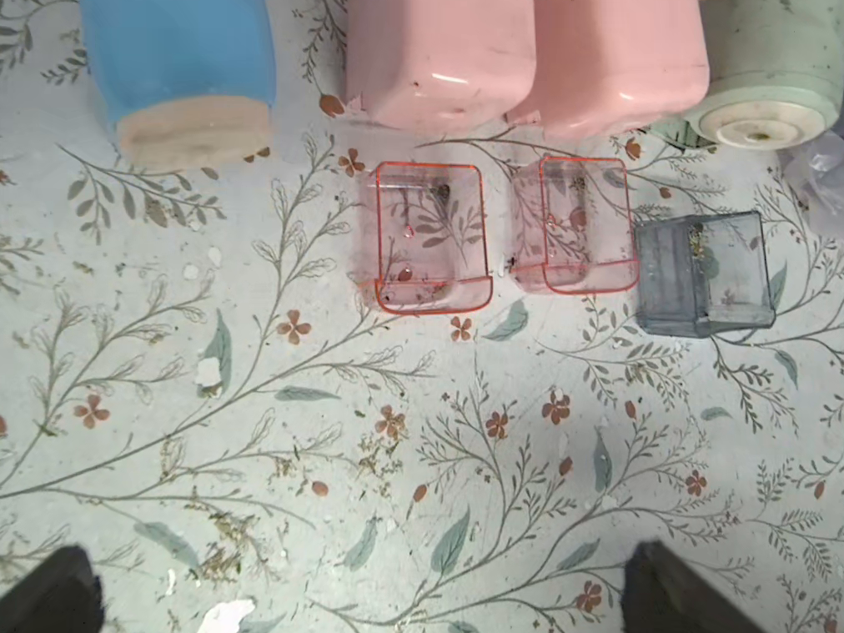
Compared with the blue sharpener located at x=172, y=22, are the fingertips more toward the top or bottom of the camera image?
bottom
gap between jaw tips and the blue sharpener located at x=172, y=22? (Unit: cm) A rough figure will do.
~14 cm
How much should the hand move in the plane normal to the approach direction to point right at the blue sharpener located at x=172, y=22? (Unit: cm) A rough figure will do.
6 cm left and 7 cm up
